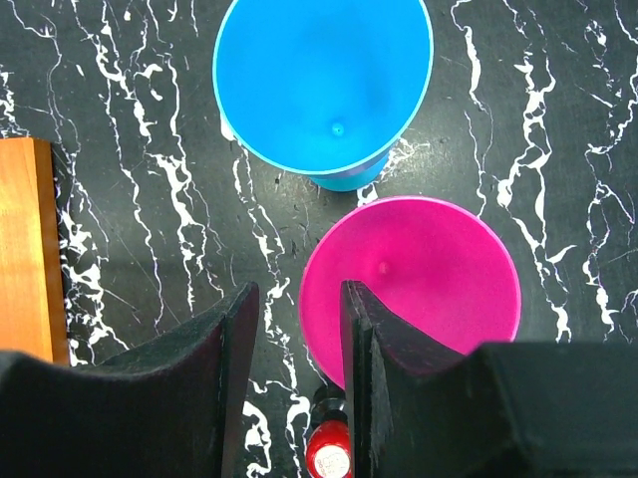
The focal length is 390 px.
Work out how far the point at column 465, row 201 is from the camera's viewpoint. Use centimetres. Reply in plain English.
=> Its depth is about 30.3 cm.
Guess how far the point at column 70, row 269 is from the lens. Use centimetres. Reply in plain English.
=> It's 33.4 cm away.
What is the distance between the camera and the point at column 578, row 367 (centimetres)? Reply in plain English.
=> 3.3 cm.
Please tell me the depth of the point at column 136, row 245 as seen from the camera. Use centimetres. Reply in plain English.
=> Its depth is about 32.7 cm.
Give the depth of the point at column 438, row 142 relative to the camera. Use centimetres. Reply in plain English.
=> Somewhere near 30.2 cm.
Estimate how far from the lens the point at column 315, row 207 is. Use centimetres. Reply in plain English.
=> It's about 31.3 cm away.
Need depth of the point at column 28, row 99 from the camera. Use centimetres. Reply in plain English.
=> Depth: 32.6 cm.
